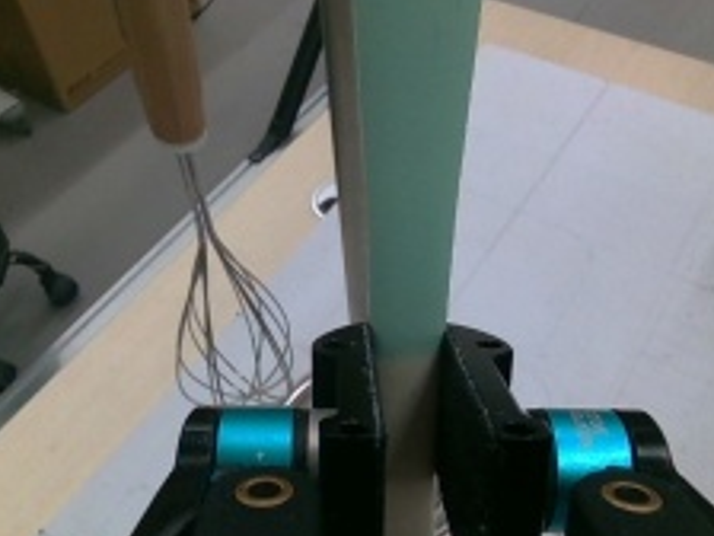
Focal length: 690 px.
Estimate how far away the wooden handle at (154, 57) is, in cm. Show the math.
True size: about 1.6 cm
Opposite edges: (133, 62), (192, 49)
Size in pixels = sqrt((192 - 133)^2 + (62 - 49)^2) = 60 px
Depth = focal length * true size / size in pixels = 690 * 1.6 / 60 = 18.4 cm
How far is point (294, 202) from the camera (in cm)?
58.2
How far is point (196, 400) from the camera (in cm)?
47.4
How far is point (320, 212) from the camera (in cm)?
57.2
